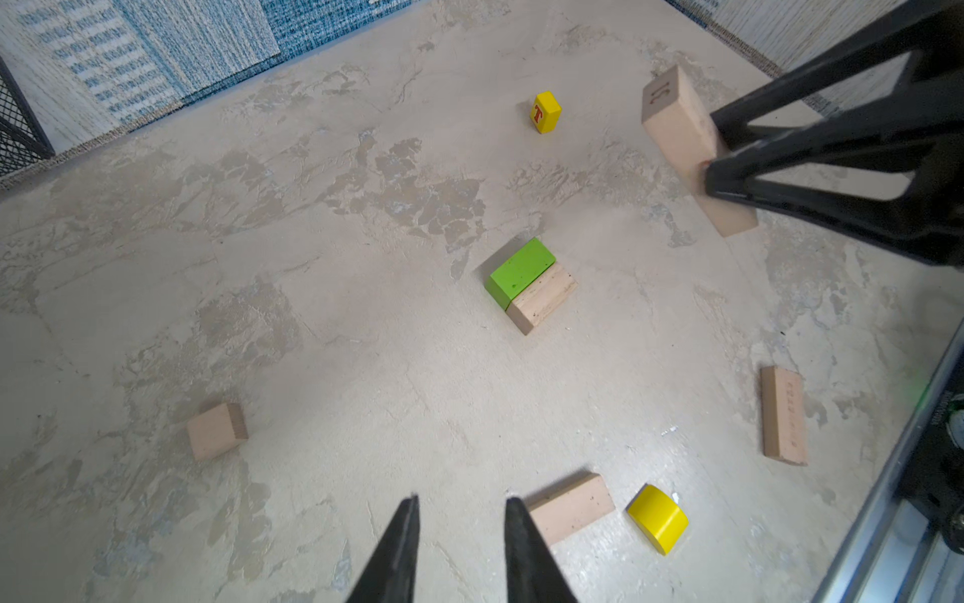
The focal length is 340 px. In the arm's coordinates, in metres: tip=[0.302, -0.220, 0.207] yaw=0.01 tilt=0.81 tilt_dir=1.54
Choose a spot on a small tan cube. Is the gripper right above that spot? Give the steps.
Small tan cube: at (216, 431)
Spot straight below the gripper: (449, 441)
Error right in the image ~ -0.175 m
Error up in the image ~ 0.010 m
Image right, in the arm's axes = (cos(yaw), sin(yaw)) = (cos(0.01), sin(0.01)) = (1.000, 0.010)
Image up, in the arm's axes = (-sin(yaw), cos(yaw)) = (-0.010, 1.000)
Move = error right * image right + error up * image up = -0.175 * (1.000, 0.010) + 0.010 * (-0.010, 1.000) = (-0.175, 0.008) m
Goal = tip + move = (0.302, -0.220) + (-0.175, 0.008) = (0.127, -0.212) m
Length of the move = sqrt((-0.175)**2 + 0.008**2) = 0.175 m
Lined up (within 0.02 m)? 0.175 >= 0.02, so no
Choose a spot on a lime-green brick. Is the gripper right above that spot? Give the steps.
Lime-green brick: at (521, 269)
Spot straight below the gripper: (449, 441)
Error right in the image ~ 0.064 m
Error up in the image ~ 0.136 m
Image right, in the arm's axes = (cos(yaw), sin(yaw)) = (cos(0.01), sin(0.01)) = (1.000, 0.010)
Image up, in the arm's axes = (-sin(yaw), cos(yaw)) = (-0.010, 1.000)
Move = error right * image right + error up * image up = 0.064 * (1.000, 0.010) + 0.136 * (-0.010, 1.000) = (0.063, 0.137) m
Goal = tip + move = (0.302, -0.220) + (0.063, 0.137) = (0.365, -0.083) m
Length of the move = sqrt(0.063**2 + 0.137**2) = 0.151 m
Lined up (within 0.02 m)? 0.151 >= 0.02, so no
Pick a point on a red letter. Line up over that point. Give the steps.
Red letter: at (545, 112)
Spot straight below the gripper: (449, 441)
Error right in the image ~ 0.108 m
Error up in the image ~ 0.324 m
Image right, in the arm's axes = (cos(yaw), sin(yaw)) = (cos(0.01), sin(0.01)) = (1.000, 0.010)
Image up, in the arm's axes = (-sin(yaw), cos(yaw)) = (-0.010, 1.000)
Move = error right * image right + error up * image up = 0.108 * (1.000, 0.010) + 0.324 * (-0.010, 1.000) = (0.105, 0.325) m
Goal = tip + move = (0.302, -0.220) + (0.105, 0.325) = (0.407, 0.105) m
Length of the move = sqrt(0.105**2 + 0.325**2) = 0.342 m
Lined up before the move (within 0.02 m)? 0.342 >= 0.02, so no
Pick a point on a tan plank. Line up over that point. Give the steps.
Tan plank: at (543, 298)
Spot straight below the gripper: (449, 441)
Error right in the image ~ 0.082 m
Error up in the image ~ 0.110 m
Image right, in the arm's axes = (cos(yaw), sin(yaw)) = (cos(0.01), sin(0.01)) = (1.000, 0.010)
Image up, in the arm's axes = (-sin(yaw), cos(yaw)) = (-0.010, 1.000)
Move = error right * image right + error up * image up = 0.082 * (1.000, 0.010) + 0.110 * (-0.010, 1.000) = (0.081, 0.111) m
Goal = tip + move = (0.302, -0.220) + (0.081, 0.111) = (0.383, -0.109) m
Length of the move = sqrt(0.081**2 + 0.111**2) = 0.137 m
Lined up before the move (within 0.02 m)? 0.137 >= 0.02, so no
